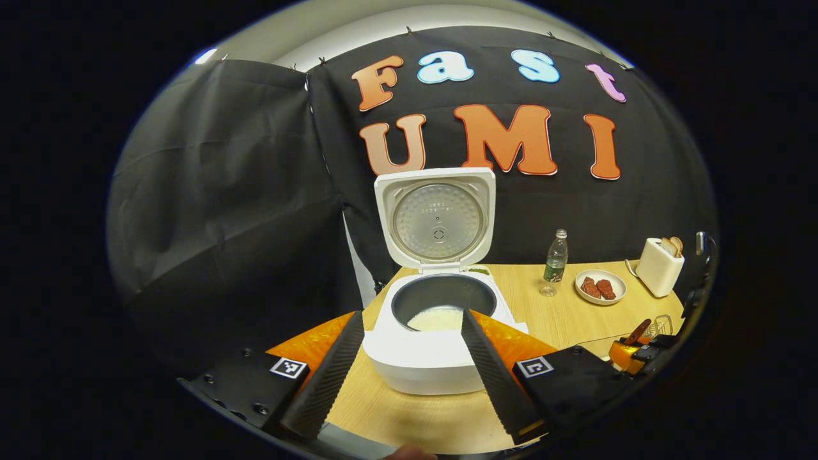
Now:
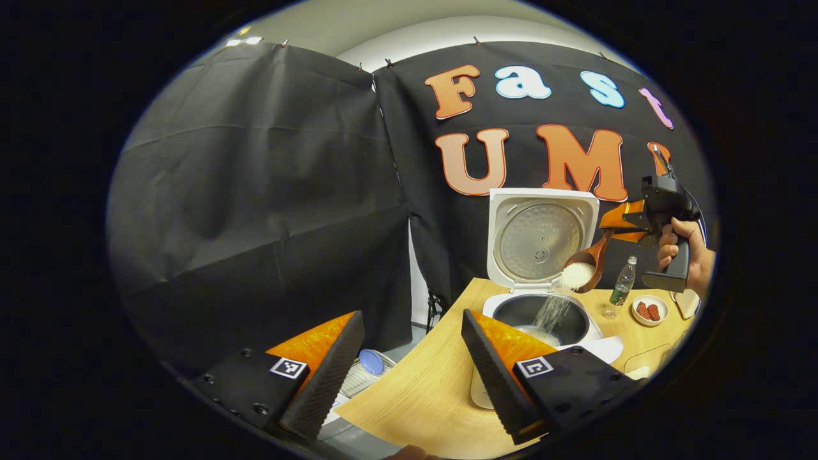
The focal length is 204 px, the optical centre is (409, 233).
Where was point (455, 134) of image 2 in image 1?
[376, 124]
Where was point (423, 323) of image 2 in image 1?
hidden
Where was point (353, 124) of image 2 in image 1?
[281, 126]
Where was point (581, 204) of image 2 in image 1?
[474, 180]
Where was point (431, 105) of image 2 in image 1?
[355, 99]
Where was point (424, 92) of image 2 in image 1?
[350, 86]
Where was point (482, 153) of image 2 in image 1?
[402, 140]
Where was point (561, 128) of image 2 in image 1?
[480, 107]
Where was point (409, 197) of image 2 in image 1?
[339, 189]
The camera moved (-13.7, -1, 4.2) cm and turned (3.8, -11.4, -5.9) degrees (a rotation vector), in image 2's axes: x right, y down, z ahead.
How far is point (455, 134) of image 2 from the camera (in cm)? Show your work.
In image 1: (376, 124)
Lens distortion: too large to triangulate
Depth by eye ~ 81.3 cm
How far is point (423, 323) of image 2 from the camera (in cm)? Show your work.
In image 1: hidden, so can't triangulate
Depth by eye ~ 135.9 cm
